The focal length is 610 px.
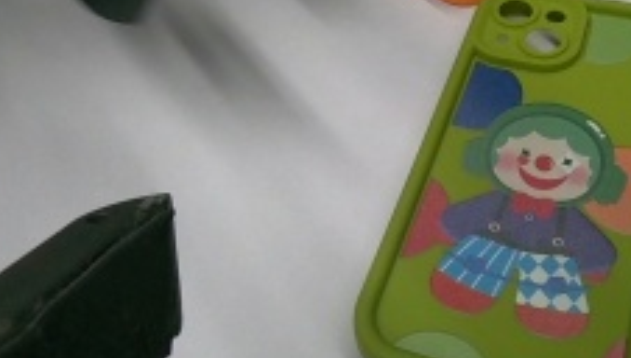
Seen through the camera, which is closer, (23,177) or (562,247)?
(562,247)

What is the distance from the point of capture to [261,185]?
0.207m

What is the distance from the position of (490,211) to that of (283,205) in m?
0.068

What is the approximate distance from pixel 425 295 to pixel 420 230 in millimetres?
20

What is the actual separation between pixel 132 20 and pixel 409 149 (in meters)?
0.092

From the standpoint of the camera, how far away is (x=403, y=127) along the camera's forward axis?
0.207 metres

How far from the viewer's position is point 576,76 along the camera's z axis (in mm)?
188

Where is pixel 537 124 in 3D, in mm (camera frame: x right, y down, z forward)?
(69, -17, 181)

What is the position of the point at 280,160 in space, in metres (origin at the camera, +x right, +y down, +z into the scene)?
(-0.011, -0.006, 0.211)

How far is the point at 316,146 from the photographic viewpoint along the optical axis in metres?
0.211

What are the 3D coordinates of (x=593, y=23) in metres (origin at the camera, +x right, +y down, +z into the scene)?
(0.097, -0.055, 0.200)

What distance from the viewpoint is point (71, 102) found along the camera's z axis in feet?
0.823

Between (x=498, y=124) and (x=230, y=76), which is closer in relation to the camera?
(x=498, y=124)

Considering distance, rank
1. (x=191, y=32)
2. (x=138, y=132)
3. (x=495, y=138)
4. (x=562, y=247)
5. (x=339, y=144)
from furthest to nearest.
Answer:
1. (x=191, y=32)
2. (x=138, y=132)
3. (x=339, y=144)
4. (x=495, y=138)
5. (x=562, y=247)

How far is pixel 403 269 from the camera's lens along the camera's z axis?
0.166 meters

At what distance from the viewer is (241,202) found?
8.08 inches

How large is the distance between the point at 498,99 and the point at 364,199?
0.054 meters

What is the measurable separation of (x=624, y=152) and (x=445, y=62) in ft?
0.248

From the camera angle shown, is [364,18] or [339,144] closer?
[339,144]

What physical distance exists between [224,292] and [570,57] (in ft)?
0.436

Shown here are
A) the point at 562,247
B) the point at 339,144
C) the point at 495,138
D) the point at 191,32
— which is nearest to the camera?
the point at 562,247

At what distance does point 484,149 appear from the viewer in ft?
0.591

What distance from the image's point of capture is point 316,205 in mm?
198
